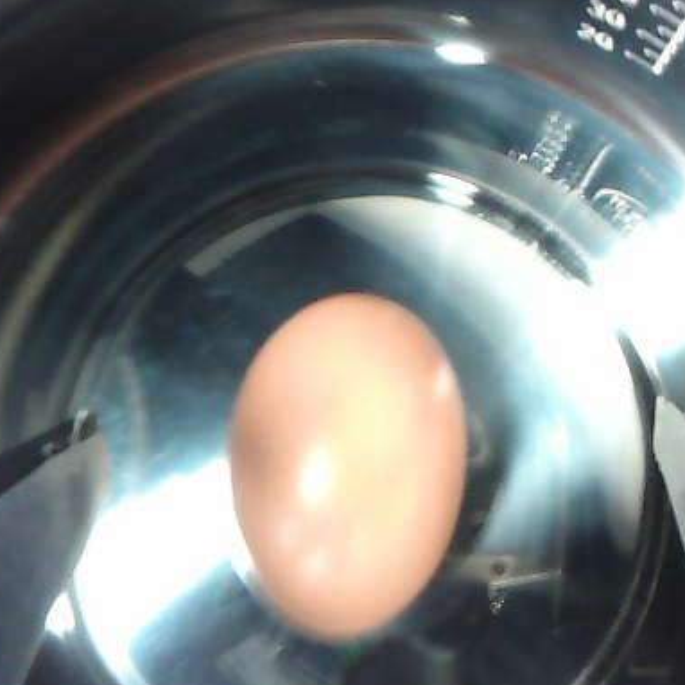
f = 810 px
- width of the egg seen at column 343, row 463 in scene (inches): 1.6
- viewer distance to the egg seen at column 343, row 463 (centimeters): 12.5
